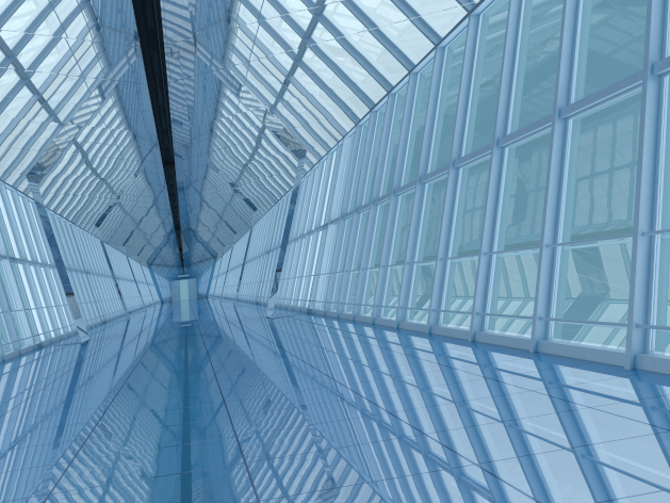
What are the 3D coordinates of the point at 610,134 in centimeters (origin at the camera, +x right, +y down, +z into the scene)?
(1047, -427, 3424)

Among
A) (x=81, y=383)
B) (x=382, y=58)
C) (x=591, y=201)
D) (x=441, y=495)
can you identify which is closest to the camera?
(x=441, y=495)

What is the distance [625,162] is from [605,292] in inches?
216

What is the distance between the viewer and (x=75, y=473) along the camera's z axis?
5809 mm

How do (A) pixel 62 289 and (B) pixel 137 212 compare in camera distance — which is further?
(B) pixel 137 212

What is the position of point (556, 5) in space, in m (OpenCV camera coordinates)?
(9.16, -9.79, 35.92)

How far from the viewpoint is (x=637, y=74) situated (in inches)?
299

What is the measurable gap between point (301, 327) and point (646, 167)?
12.0m

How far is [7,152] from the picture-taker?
66.1 feet

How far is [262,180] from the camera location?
30740 mm

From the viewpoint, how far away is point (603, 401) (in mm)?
5923

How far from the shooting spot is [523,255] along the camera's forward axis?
28.6 metres

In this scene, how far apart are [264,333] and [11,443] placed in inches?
434

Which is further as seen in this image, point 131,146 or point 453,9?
point 131,146

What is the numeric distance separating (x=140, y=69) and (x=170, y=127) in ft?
16.7

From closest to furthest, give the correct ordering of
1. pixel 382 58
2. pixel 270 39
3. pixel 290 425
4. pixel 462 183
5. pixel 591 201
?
pixel 290 425, pixel 270 39, pixel 382 58, pixel 462 183, pixel 591 201

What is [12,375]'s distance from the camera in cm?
1507

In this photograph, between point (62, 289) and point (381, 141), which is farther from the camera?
point (62, 289)

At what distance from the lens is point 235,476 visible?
201 inches

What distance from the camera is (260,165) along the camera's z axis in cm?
2584

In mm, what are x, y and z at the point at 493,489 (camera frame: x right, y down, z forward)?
(657, 932, 4143)

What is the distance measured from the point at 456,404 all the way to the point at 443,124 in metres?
24.6

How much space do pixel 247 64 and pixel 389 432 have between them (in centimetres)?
753
